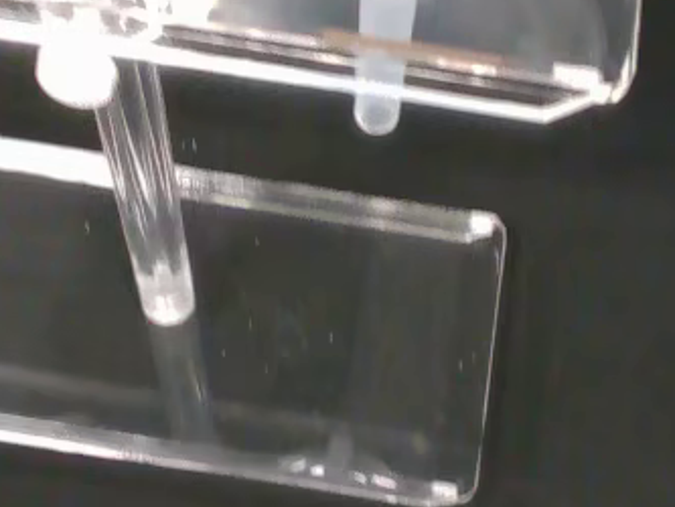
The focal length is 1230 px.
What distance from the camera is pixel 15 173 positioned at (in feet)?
1.31

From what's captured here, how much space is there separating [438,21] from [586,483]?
0.19 m

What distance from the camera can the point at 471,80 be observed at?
201mm

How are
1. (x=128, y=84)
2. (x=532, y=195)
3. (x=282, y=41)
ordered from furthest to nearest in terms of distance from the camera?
(x=532, y=195)
(x=128, y=84)
(x=282, y=41)

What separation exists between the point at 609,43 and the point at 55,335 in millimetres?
221

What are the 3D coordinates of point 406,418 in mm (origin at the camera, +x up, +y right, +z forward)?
(-49, 20, 363)

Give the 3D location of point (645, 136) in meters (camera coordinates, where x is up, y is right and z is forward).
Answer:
(0.039, 0.103, 0.417)

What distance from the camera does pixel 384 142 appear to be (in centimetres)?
41.1

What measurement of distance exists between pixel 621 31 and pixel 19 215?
24.0 cm

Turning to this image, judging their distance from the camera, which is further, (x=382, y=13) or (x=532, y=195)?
(x=532, y=195)

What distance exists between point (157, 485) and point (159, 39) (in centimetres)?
17.8

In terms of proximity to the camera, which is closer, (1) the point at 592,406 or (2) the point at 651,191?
(1) the point at 592,406

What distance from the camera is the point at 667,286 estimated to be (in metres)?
0.39

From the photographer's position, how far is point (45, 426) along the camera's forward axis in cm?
35.8

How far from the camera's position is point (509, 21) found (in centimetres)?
20.3

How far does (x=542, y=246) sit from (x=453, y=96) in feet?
0.65

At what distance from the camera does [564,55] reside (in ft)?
0.66

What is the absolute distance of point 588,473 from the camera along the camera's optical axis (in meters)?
0.36

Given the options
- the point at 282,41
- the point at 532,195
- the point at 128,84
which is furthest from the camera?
the point at 532,195

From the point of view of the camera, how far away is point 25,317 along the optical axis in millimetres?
374

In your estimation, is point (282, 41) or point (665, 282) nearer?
point (282, 41)

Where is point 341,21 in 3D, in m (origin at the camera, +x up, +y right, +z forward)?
(0.038, 0.001, 0.204)

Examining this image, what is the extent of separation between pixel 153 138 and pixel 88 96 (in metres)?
0.06
